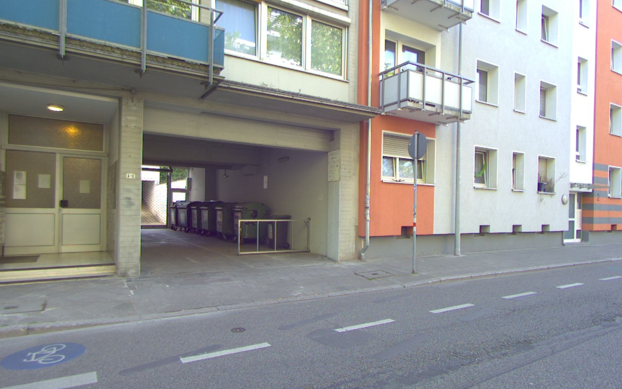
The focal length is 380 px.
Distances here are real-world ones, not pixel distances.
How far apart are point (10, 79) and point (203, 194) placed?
41.7ft

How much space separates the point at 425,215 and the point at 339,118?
397 centimetres

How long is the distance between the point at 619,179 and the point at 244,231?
59.1 ft

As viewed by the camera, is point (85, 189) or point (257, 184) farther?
point (257, 184)

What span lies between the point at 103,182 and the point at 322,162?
569 cm

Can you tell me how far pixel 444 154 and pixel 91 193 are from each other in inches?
395

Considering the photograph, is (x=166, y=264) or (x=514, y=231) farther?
(x=514, y=231)

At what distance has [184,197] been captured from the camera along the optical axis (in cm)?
2141

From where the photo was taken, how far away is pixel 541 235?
50.6ft

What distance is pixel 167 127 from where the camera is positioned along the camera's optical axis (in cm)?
830

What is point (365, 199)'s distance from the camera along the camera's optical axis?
1019cm

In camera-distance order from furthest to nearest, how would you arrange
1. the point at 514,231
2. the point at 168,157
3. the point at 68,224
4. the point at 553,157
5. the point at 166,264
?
1. the point at 553,157
2. the point at 514,231
3. the point at 168,157
4. the point at 68,224
5. the point at 166,264

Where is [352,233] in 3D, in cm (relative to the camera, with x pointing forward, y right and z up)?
(1035, 110, -101)

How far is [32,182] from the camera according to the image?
8564 mm

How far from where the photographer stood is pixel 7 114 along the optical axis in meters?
8.39

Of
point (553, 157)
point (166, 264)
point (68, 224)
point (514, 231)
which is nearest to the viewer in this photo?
point (166, 264)

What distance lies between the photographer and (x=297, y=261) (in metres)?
9.40

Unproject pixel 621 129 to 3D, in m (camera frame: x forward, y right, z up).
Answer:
(18.96, 14.79, 2.98)

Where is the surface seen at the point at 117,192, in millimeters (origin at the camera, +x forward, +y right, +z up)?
(7270, -3735, 29)

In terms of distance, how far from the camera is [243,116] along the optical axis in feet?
30.4

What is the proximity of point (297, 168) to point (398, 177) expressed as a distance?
3128 mm

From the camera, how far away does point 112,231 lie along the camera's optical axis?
294 inches
